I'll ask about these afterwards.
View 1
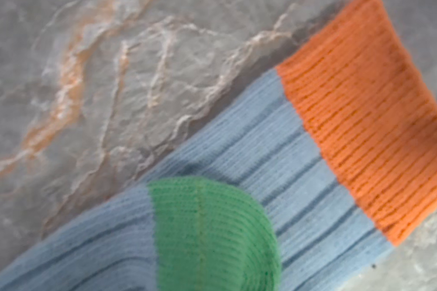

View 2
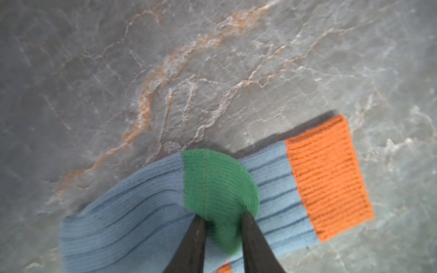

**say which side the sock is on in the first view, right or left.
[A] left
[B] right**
B

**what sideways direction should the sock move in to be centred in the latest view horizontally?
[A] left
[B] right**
B

